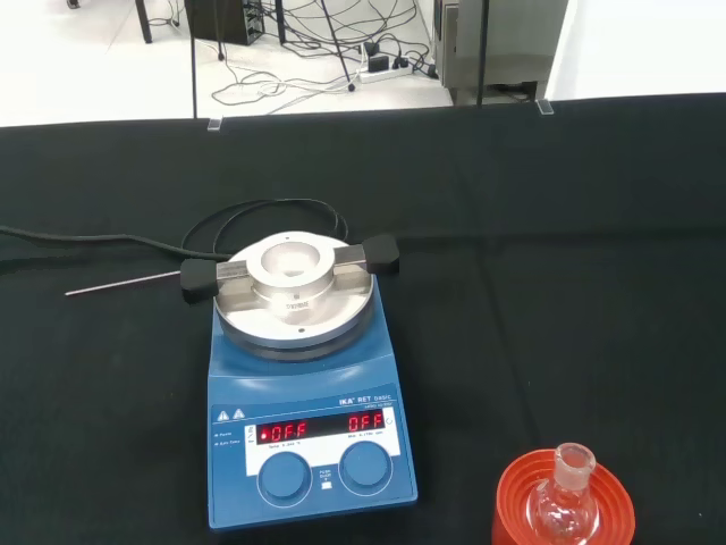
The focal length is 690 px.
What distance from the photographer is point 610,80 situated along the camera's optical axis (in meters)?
2.032

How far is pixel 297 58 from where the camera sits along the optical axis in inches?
114.79

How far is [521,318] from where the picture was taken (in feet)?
2.309

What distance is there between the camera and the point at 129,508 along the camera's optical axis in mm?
550

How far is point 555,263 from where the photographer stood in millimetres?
768

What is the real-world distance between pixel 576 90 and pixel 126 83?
1709 mm

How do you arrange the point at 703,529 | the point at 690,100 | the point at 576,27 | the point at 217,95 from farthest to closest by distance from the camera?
the point at 217,95
the point at 576,27
the point at 690,100
the point at 703,529

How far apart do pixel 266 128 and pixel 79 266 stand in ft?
1.163

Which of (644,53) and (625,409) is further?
(644,53)

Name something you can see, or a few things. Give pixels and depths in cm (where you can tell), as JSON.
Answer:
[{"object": "blue hotplate stirrer", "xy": [309, 412], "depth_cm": 55.7}, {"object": "red ribbed ring stand", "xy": [520, 516]}, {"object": "small clear round-bottom flask", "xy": [566, 504]}]

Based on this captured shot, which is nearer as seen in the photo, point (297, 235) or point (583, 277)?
point (297, 235)

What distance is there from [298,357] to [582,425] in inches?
9.91

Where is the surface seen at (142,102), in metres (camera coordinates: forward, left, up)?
(2.620, 0.840, 0.642)

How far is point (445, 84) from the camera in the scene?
7.873 feet

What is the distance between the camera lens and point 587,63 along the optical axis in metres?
2.094

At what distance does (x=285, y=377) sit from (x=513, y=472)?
19.6cm

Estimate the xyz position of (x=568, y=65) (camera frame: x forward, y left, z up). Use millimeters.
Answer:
(2166, -628, 647)

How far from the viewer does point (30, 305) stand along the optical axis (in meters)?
0.733
